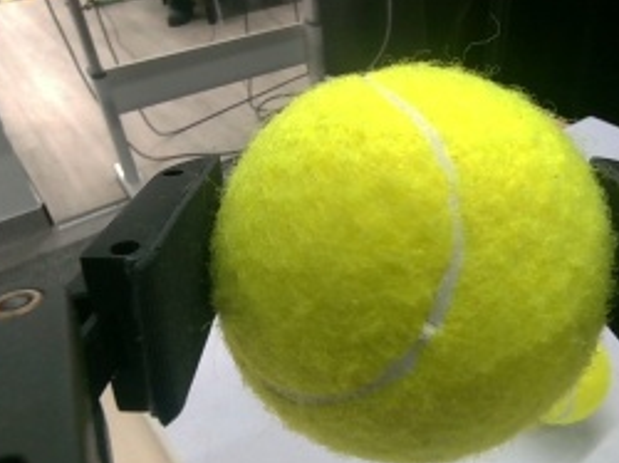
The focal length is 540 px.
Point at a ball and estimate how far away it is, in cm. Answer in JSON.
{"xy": [414, 256], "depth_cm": 7.7}
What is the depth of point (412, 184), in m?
0.077
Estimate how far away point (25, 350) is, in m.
0.064
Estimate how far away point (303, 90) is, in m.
2.466
